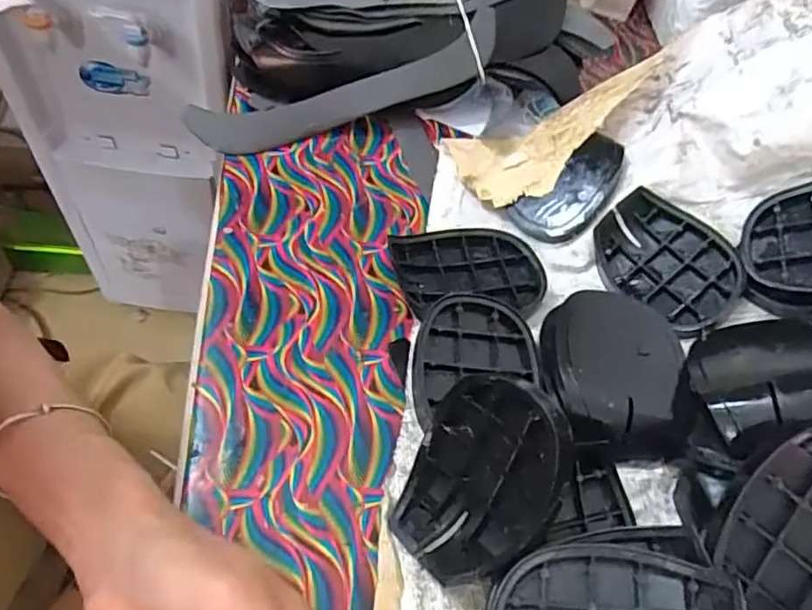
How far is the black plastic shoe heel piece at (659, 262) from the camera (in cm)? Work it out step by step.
Edges: (600, 219), (734, 309)
Actual span ≈ 12.7 cm
Apparent span = √((734 - 600)² + (309 - 219)²) = 161 px
Focal length ≈ 590 px
Distance = focal length · actual span / apparent span = 590 · 12.7 / 161 = 46.5 cm
